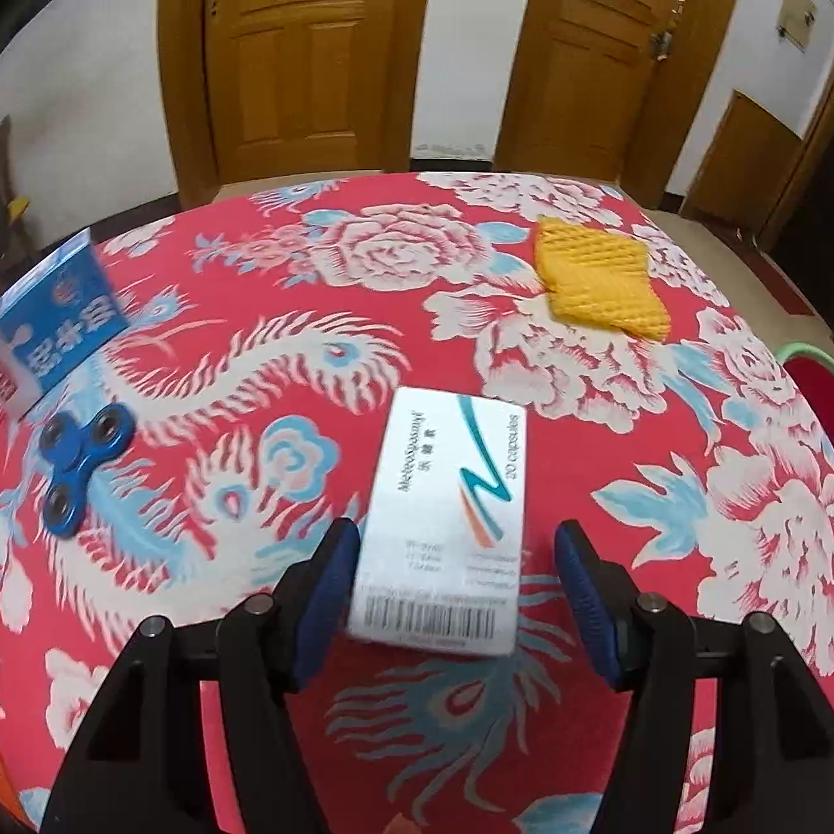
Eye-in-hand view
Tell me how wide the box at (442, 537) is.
51 millimeters
